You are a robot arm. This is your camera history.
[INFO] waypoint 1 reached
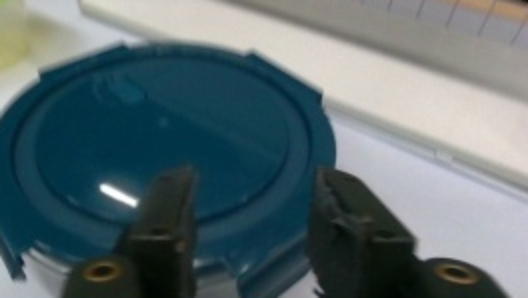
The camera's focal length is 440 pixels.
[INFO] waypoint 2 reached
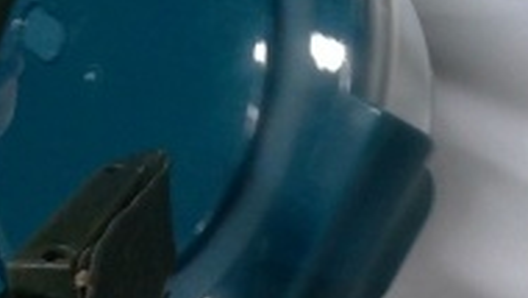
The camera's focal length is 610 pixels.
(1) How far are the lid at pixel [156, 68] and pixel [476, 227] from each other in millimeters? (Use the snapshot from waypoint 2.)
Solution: approximately 99 millimetres
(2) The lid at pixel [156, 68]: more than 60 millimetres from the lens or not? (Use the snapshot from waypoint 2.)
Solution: yes
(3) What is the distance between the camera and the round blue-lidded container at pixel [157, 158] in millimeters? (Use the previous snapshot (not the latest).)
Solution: approximately 176 millimetres
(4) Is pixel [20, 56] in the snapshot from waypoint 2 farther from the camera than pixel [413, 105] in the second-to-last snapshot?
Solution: no
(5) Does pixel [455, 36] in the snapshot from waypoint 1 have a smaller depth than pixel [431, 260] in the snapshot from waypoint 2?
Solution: no
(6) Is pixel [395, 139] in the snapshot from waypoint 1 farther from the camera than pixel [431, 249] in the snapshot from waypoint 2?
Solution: yes
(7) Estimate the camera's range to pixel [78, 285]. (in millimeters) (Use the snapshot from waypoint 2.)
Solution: approximately 68 millimetres
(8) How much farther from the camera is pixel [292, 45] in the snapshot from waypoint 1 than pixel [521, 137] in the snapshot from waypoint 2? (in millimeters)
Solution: 182 millimetres
